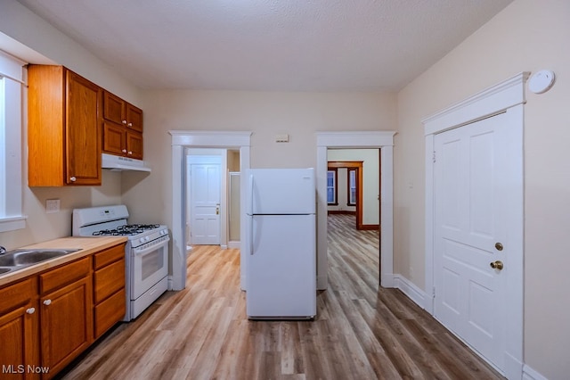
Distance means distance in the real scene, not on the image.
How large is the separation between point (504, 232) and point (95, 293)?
3301 mm

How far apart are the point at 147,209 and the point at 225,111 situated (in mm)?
1689

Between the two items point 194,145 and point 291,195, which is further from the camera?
point 194,145

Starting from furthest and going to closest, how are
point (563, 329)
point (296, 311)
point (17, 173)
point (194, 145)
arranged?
point (194, 145) → point (296, 311) → point (17, 173) → point (563, 329)

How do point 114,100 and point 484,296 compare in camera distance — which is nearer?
point 484,296

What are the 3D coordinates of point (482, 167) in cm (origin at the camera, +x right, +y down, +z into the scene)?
(164, -19, 216)

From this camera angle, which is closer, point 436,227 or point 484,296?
point 484,296

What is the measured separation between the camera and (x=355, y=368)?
2004 millimetres

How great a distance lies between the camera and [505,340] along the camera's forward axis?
1901 mm

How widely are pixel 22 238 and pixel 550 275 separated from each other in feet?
12.5

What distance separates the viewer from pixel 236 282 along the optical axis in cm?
380

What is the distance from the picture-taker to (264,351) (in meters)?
2.23

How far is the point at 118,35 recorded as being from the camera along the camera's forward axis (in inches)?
88.8

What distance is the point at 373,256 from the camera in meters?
5.28

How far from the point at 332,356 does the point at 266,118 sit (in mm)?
2832

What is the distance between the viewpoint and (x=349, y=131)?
358cm

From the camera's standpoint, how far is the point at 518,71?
1.80 m

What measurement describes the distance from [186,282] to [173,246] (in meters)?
0.64

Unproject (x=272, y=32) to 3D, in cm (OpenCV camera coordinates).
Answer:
(-11, -133, 220)

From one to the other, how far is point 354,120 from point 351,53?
118 centimetres

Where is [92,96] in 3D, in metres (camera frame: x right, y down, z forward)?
(-1.87, -0.90, 2.51)

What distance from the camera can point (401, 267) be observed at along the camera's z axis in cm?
357

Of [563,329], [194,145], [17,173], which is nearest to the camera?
[563,329]
